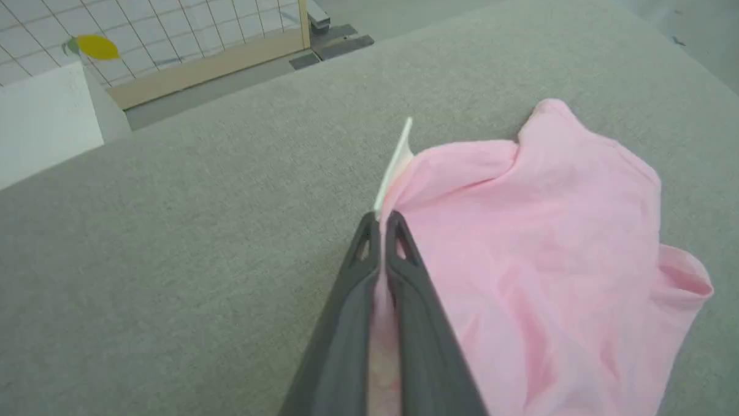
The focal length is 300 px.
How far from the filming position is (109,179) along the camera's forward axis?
19.0cm

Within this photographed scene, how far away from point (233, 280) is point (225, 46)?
2.401 feet

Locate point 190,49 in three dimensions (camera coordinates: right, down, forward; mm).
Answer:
(-406, -360, 659)

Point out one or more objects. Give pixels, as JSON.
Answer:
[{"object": "white tag", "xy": [396, 157]}]

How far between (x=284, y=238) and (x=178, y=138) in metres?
0.108

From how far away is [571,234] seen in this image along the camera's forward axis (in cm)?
20.5

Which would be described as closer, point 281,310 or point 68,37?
point 281,310

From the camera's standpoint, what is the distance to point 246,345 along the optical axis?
161 millimetres

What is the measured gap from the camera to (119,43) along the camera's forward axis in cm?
57.5

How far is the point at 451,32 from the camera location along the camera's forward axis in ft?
0.965

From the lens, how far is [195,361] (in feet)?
0.508

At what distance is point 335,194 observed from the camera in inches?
7.92

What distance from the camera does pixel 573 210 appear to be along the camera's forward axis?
0.213 meters

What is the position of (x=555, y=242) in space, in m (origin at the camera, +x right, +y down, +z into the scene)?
(0.126, 0.023, 0.200)

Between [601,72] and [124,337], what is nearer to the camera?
[124,337]

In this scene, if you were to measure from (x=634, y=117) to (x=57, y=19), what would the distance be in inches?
34.11

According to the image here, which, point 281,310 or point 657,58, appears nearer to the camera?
point 281,310

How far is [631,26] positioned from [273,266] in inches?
19.72
